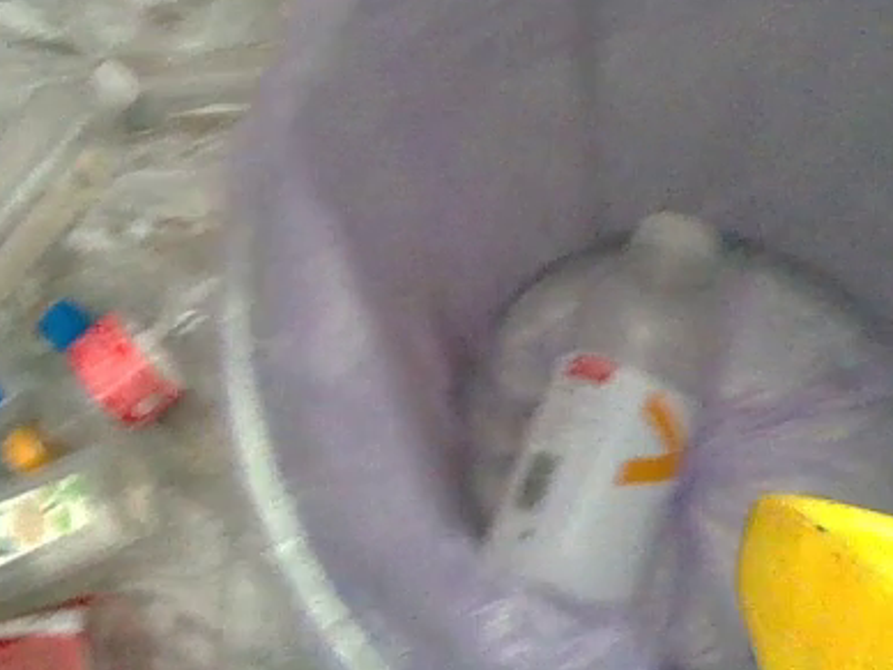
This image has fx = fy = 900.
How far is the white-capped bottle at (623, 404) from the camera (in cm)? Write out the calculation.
True size ≈ 6.1 cm
Edges: (555, 378), (691, 430)
Size in pixels = √((691 − 555)² + (430 − 378)²) = 146 px
Depth = focal length × true size ÷ size in pixels = 900 × 6.1 ÷ 146 = 37.6 cm
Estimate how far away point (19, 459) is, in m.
0.48
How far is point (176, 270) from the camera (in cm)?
55.1
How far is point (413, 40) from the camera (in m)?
0.25
